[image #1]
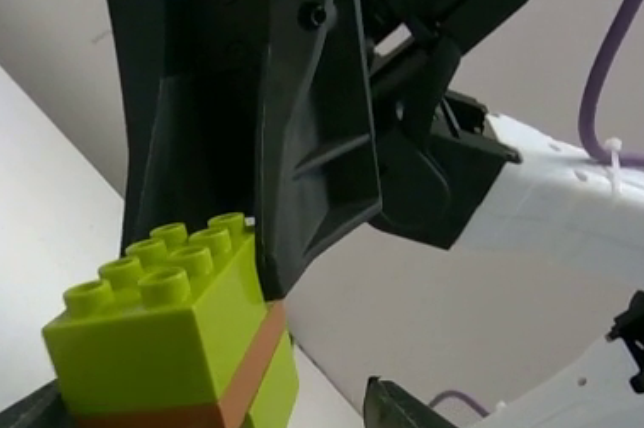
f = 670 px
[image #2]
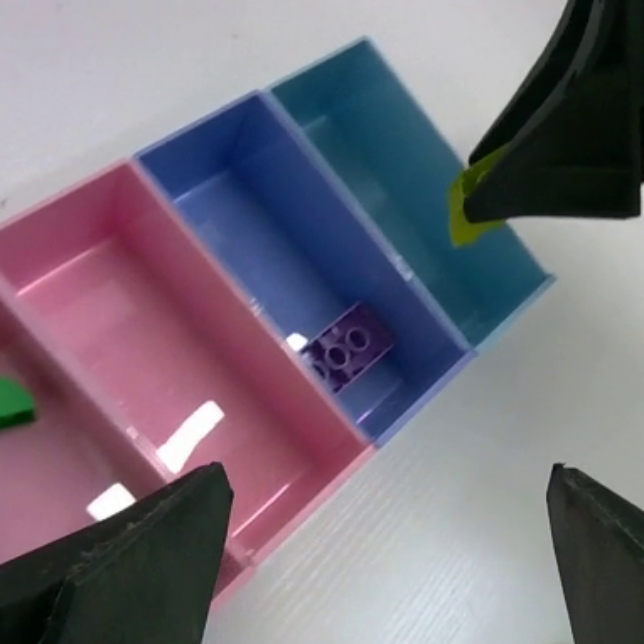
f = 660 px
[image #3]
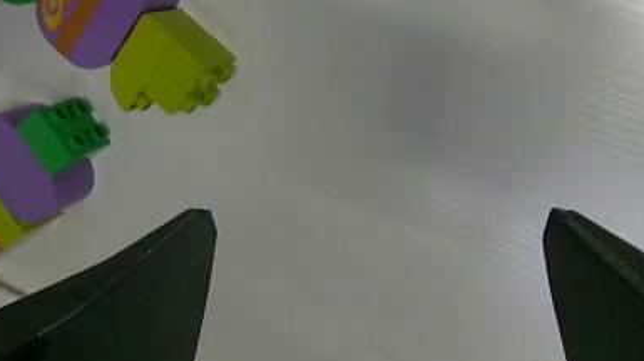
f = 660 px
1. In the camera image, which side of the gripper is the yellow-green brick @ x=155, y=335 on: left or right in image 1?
Left.
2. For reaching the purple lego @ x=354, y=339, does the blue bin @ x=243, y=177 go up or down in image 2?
Down.
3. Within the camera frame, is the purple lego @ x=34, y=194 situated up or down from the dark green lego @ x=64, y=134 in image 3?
Down.
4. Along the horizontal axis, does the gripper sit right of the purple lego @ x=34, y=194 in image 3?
Yes.
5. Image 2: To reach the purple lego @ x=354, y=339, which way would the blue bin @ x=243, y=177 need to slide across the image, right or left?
Right.
